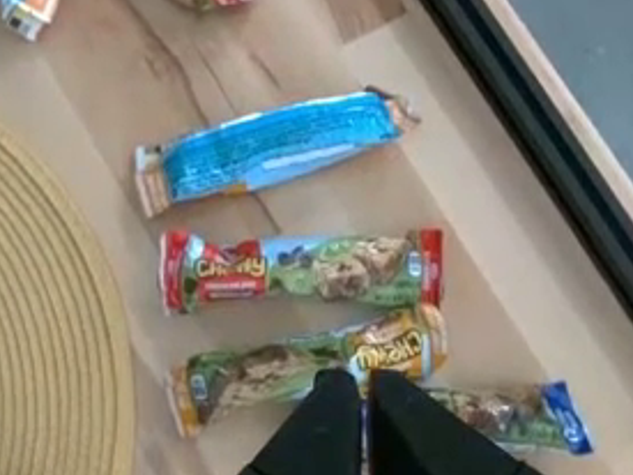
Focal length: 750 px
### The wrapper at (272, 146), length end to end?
136 mm.

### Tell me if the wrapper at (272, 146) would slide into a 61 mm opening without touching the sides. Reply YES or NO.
YES.

